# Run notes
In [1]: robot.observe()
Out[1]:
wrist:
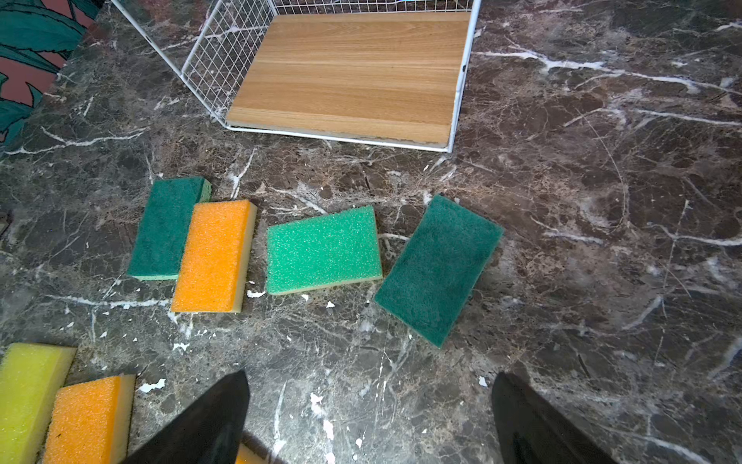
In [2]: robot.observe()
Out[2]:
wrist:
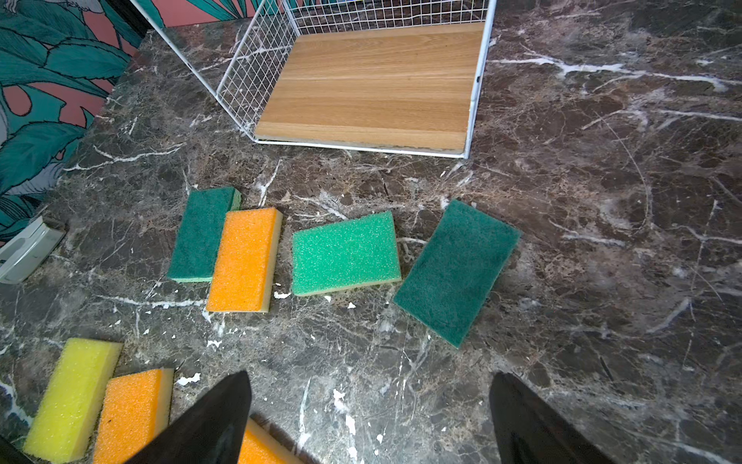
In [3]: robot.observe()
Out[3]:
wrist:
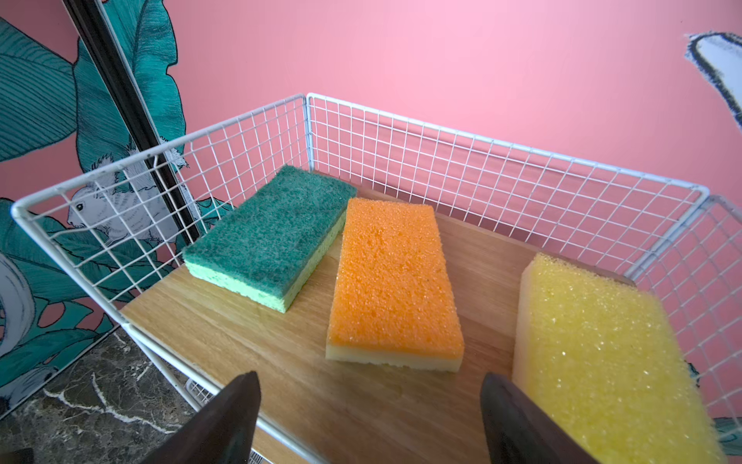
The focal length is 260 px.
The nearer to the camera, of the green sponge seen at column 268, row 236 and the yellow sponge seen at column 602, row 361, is the yellow sponge.
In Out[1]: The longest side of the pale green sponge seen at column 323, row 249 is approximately 115 millimetres.
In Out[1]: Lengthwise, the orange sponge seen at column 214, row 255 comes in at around 115 millimetres.
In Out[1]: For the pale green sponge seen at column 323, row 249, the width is 71 millimetres.
